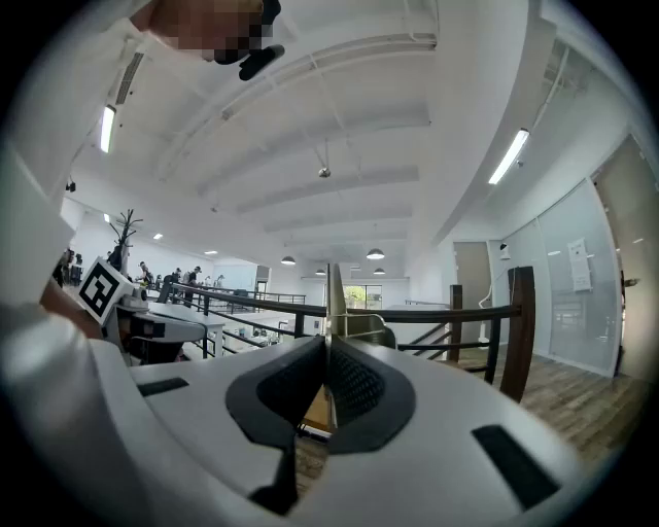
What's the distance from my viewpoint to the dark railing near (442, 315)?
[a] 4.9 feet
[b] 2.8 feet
b
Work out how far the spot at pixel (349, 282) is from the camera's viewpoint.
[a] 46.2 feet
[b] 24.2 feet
b
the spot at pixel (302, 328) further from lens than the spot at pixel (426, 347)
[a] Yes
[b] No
a
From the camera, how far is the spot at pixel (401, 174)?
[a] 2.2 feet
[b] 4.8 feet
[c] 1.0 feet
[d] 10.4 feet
d
